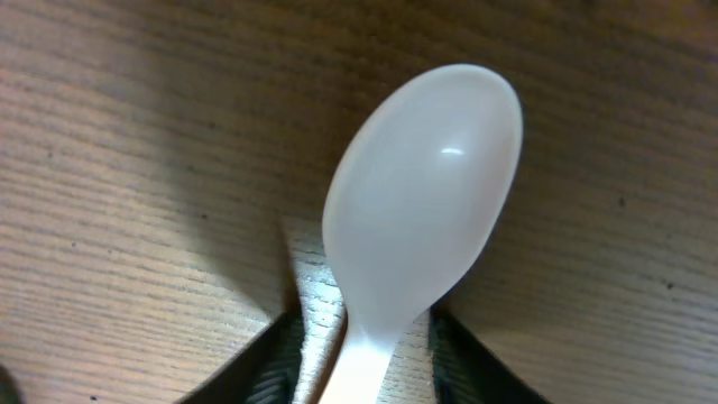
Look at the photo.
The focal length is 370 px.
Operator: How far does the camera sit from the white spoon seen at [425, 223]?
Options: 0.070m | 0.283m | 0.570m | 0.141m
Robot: 0.070m
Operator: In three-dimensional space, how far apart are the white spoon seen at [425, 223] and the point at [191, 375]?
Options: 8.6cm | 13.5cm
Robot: 8.6cm
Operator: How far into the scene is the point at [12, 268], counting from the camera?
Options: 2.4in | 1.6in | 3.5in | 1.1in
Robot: 3.5in
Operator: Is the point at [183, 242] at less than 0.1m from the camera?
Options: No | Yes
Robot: Yes
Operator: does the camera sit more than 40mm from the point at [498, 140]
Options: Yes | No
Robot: Yes
